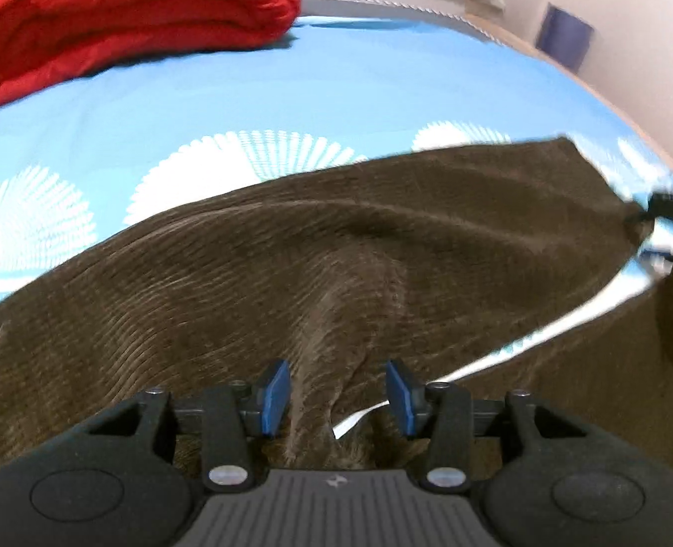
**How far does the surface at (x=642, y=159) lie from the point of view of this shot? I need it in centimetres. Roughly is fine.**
Maybe 62 cm.

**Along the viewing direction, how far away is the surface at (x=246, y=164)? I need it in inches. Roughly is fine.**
Maybe 13 in.

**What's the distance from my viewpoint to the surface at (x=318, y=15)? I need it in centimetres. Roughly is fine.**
Roughly 74 cm from the viewpoint.

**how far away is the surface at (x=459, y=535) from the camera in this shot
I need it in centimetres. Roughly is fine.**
Roughly 4 cm.

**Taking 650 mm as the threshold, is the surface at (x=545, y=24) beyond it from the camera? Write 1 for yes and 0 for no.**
1

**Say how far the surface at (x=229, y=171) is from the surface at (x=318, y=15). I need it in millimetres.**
Looks like 676 mm.

